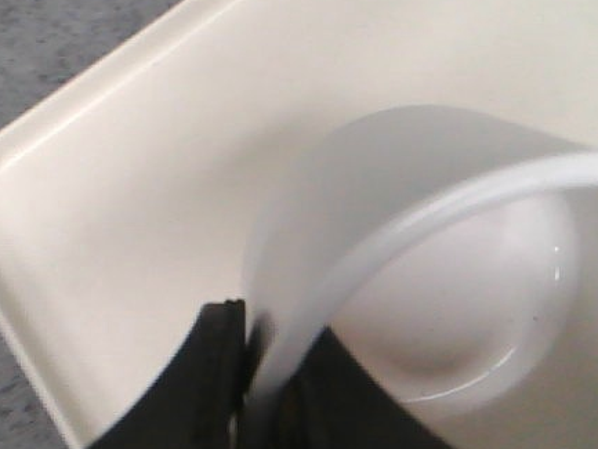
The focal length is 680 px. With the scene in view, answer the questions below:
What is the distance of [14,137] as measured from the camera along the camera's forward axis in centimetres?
26.7

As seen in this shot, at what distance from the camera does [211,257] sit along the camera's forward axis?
0.27m

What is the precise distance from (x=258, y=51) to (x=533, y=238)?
14.6cm

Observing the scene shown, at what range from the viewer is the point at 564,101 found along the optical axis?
0.27 metres

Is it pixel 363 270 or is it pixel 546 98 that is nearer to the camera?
pixel 363 270

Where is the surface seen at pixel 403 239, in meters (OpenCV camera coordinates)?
(0.013, 0.002, 0.088)

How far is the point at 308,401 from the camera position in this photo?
8.5cm

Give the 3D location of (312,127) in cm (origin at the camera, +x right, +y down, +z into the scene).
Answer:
(0.6, -3.9, 27.3)

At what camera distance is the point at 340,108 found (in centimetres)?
27.4

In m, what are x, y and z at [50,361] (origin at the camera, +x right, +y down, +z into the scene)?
(-0.096, 0.053, 0.260)

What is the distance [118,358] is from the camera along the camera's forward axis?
264mm

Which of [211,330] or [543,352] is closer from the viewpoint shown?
[211,330]

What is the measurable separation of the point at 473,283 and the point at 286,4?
153mm

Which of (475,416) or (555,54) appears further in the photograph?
(555,54)

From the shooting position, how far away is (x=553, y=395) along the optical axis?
0.17 metres

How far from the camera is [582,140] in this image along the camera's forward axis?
0.883 feet

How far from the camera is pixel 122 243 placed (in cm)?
26.9

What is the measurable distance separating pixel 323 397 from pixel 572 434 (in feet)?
0.35

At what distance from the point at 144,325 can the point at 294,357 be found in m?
0.18

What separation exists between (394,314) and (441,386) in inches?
0.94

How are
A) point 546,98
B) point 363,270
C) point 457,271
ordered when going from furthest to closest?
point 546,98 → point 457,271 → point 363,270

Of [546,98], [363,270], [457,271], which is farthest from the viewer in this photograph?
[546,98]

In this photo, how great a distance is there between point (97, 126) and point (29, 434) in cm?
12.4
